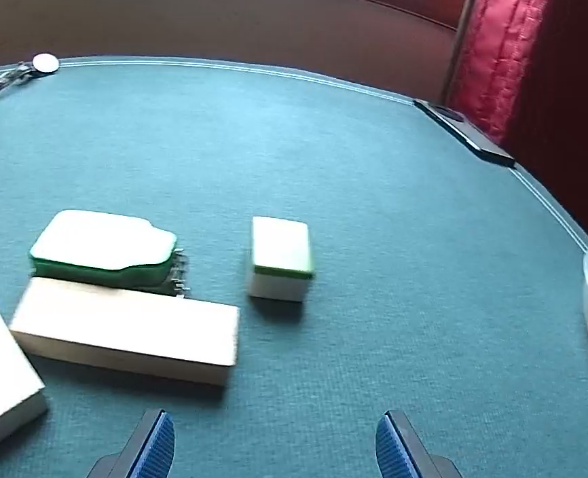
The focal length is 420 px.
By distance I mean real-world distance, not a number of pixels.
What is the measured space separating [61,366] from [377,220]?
0.21m

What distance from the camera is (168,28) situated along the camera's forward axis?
1.995 ft

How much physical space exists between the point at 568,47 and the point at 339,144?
43.9 cm

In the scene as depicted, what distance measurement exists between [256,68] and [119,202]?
0.35 m

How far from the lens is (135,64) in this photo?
0.45 m

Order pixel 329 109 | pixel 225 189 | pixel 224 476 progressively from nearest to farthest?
pixel 224 476, pixel 225 189, pixel 329 109

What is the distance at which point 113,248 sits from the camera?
171 mm

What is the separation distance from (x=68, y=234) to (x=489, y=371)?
220mm

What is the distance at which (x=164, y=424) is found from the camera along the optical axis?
4.02 inches

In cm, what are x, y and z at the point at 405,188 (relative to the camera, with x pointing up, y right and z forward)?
(4.3, 9.0, 33.2)

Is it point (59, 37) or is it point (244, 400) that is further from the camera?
point (59, 37)

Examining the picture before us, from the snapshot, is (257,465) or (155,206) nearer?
(257,465)

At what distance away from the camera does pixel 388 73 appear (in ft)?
2.39

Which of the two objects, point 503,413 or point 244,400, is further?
point 503,413

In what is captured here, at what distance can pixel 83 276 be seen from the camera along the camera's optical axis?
0.16 m

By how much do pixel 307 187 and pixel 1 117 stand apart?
282mm

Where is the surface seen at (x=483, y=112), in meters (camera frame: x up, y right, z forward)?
(0.212, 0.301, 0.606)

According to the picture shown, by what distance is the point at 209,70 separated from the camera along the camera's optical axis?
1.523ft

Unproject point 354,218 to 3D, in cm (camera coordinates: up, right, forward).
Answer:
(1.4, 4.0, 27.4)

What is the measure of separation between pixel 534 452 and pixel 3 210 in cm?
31.8

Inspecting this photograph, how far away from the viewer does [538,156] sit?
0.59 meters

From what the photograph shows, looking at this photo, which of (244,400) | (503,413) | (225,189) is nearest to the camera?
(244,400)

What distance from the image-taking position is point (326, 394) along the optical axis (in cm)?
16.4
